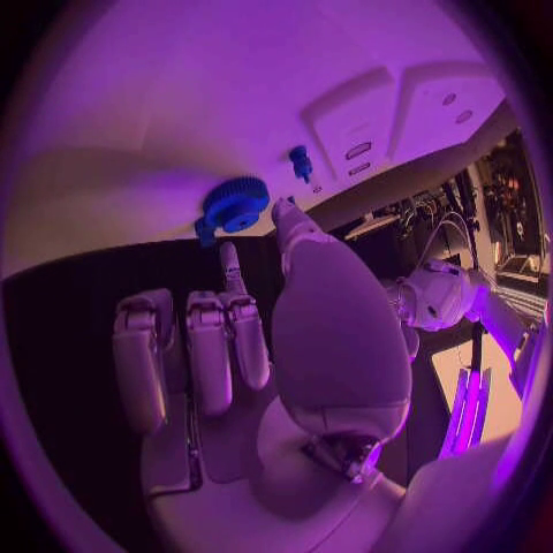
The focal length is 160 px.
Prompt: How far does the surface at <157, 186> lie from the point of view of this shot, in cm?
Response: 7.5

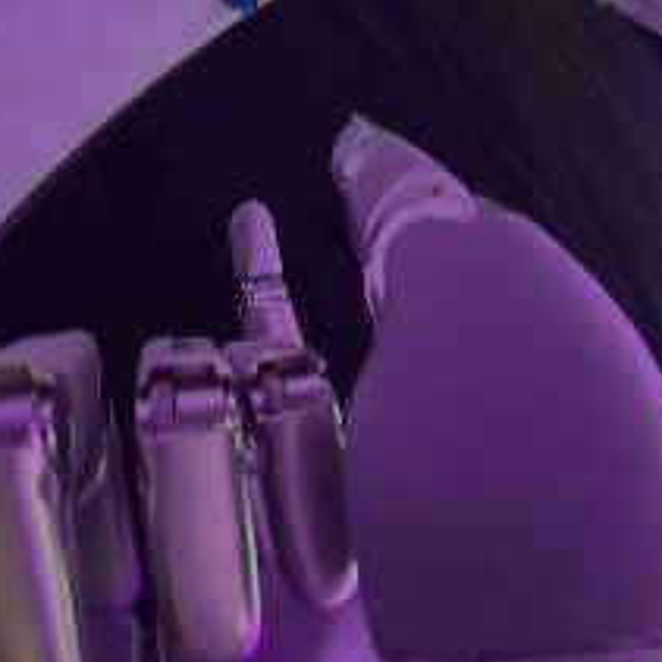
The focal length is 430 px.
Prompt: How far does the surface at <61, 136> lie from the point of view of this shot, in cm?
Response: 19.6

